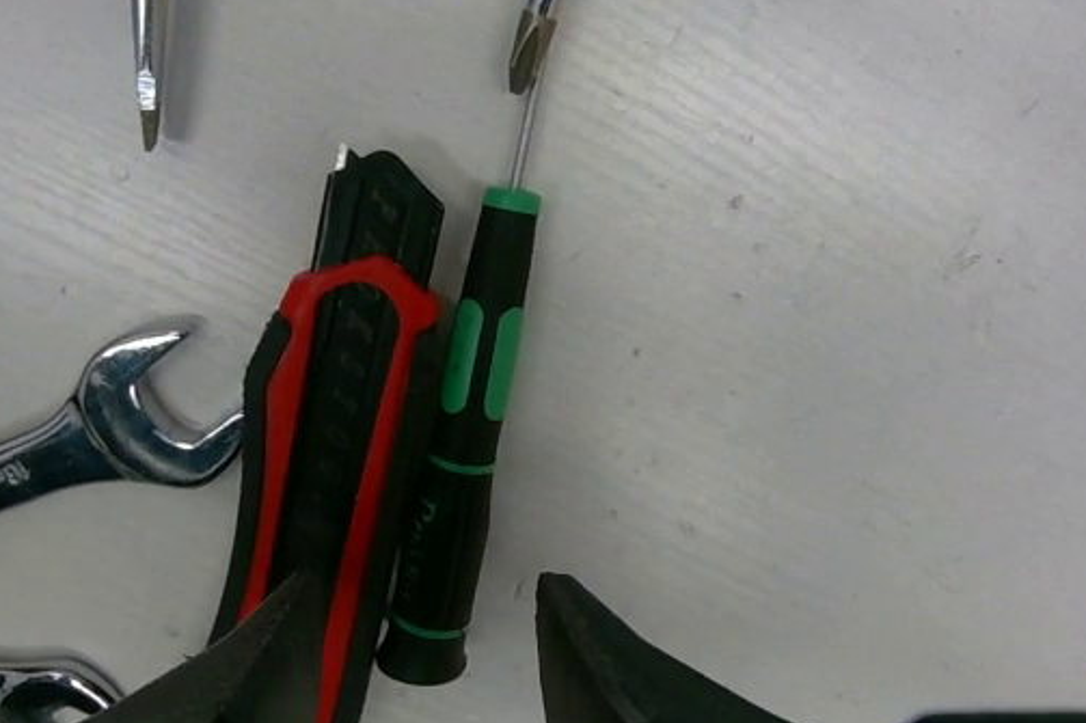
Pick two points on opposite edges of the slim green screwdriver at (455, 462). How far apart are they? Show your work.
Real size ≈ 9.8 cm
Edge pixels: (417, 683), (504, 185)
Size in the image = √((504 − 417)² + (683 − 185)²) = 506 px
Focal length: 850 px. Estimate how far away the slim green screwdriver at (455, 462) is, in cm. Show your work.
Distance = focal length × real size ÷ size in the image = 850 × 9.8 ÷ 506 = 16.5 cm
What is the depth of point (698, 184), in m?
0.148
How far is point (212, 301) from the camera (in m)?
0.160
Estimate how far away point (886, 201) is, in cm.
14.7
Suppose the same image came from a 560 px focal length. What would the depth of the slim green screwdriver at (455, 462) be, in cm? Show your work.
Distance = focal length × real size ÷ size in the image = 560 × 9.8 ÷ 506 = 10.8 cm
